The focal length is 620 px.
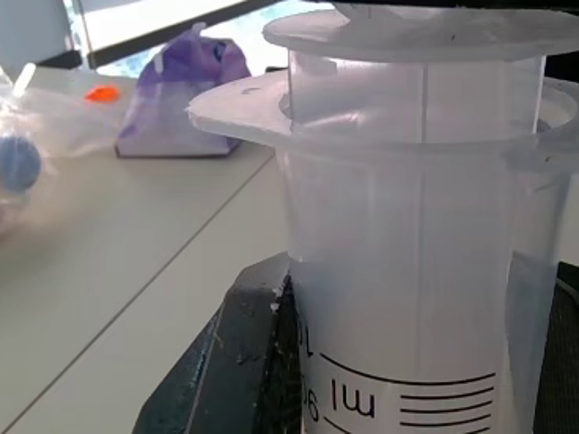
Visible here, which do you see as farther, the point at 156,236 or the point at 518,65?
the point at 156,236

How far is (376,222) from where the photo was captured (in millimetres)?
73

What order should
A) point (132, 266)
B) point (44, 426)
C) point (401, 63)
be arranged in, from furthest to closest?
point (132, 266) > point (44, 426) > point (401, 63)

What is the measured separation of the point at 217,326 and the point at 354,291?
0.68 inches

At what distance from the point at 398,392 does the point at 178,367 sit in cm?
2.8

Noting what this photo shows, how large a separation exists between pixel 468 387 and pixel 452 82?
38 mm

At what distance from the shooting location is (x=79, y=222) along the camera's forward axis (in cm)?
44.3

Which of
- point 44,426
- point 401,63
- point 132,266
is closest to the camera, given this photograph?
point 401,63

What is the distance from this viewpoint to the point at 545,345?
8.2cm

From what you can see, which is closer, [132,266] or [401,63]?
[401,63]

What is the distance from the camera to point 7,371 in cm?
32.3

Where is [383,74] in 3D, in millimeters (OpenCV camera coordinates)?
(11, -16, 70)

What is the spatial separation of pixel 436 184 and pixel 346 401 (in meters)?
0.033

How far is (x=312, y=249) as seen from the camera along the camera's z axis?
0.080 metres

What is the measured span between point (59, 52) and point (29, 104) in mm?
550

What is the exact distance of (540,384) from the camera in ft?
0.277

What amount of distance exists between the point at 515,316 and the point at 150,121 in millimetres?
465

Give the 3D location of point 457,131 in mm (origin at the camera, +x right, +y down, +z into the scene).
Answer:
(19, -10, 70)

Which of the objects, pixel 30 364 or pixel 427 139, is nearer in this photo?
pixel 427 139

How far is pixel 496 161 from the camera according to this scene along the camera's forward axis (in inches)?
2.67

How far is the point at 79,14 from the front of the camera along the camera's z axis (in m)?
1.020

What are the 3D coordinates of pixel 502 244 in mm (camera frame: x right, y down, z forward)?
(25, 3, 72)

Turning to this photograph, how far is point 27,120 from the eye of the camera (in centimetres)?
48.1
